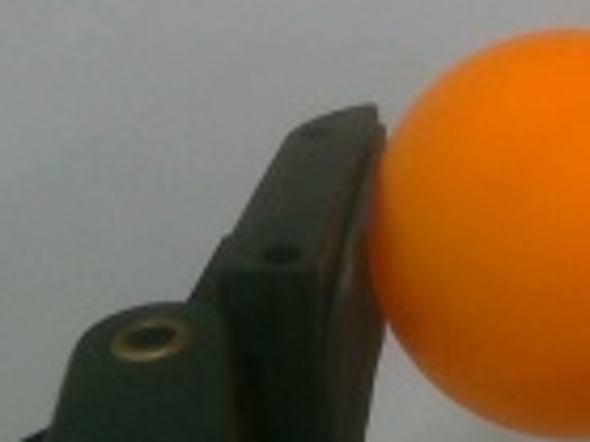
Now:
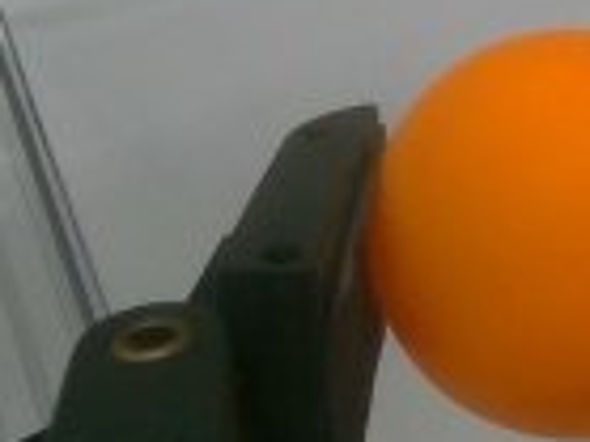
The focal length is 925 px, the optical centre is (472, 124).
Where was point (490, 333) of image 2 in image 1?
on the gripper
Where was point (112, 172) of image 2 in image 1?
out of view
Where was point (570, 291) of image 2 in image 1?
moved
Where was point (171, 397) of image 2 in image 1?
on the gripper
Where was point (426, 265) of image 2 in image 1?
on the gripper
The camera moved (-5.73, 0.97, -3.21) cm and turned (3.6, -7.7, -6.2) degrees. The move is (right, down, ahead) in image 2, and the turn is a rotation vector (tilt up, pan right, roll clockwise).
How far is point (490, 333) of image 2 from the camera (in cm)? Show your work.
In image 1: it moves with the camera, so can't triangulate
Depth by eye ≈ 7.3 cm
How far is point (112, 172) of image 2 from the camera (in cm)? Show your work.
In image 1: out of view, so can't triangulate
Depth by eye ≈ 22.1 cm
